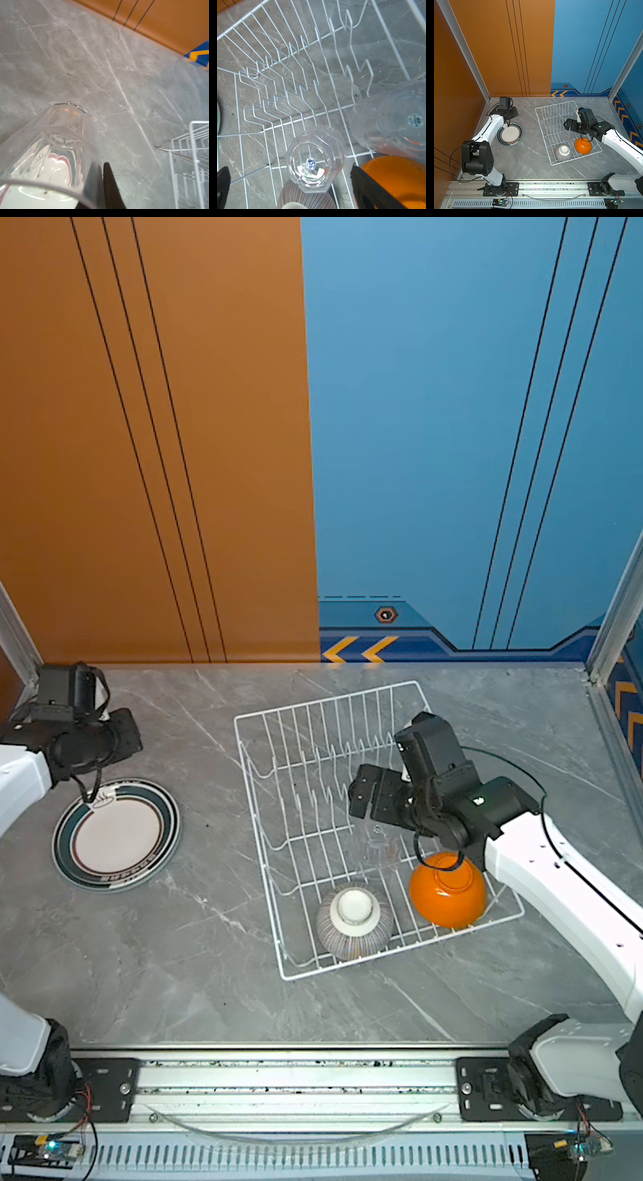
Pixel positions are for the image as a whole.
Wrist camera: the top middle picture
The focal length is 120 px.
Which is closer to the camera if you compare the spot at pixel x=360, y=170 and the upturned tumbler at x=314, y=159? the spot at pixel x=360, y=170
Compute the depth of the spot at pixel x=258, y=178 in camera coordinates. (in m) Depth: 0.283 m.
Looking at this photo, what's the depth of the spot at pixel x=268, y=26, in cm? 33.6 cm, roughly.
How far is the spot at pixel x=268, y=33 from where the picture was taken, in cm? It's roughly 33.3 cm from the lens.
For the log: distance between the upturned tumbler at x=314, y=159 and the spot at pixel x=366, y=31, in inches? It comes to 10.1 in.
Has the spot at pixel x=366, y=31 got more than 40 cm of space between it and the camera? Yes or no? No.
